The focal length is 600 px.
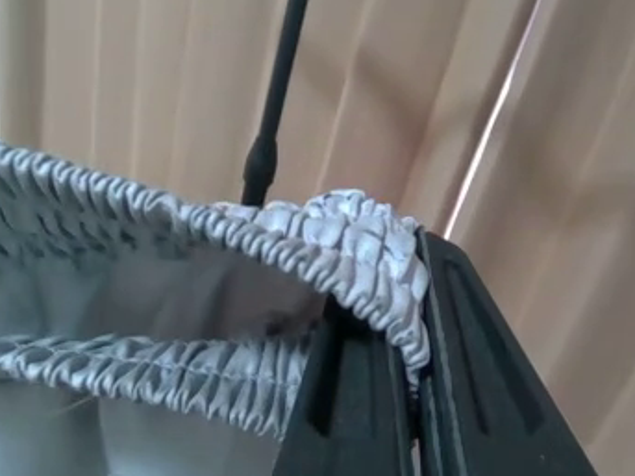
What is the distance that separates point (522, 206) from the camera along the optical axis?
706mm

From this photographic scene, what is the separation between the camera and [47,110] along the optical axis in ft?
4.050

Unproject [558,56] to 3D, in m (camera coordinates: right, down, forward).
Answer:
(0.263, -0.197, 0.650)

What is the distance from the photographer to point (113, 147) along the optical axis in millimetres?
1156

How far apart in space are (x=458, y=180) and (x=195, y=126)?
460 millimetres

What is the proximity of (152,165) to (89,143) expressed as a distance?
180 mm

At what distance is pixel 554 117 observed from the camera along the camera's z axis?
0.665 meters

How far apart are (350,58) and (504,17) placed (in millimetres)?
209

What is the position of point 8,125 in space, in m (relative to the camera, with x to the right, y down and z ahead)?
(-0.650, -0.236, 1.329)

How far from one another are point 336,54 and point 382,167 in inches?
6.58

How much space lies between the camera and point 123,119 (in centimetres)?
112.4

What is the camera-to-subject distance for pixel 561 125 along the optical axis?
2.172ft

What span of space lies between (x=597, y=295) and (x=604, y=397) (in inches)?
5.09

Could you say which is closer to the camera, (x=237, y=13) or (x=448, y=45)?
(x=448, y=45)

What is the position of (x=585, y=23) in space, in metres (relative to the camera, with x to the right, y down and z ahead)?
(0.283, -0.226, 0.626)

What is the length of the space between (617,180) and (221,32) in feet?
1.967

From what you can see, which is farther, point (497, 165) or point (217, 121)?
point (217, 121)

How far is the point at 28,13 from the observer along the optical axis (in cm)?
118.9

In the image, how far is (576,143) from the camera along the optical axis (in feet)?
2.156

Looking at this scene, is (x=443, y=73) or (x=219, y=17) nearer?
(x=443, y=73)

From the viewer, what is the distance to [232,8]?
90.3 centimetres
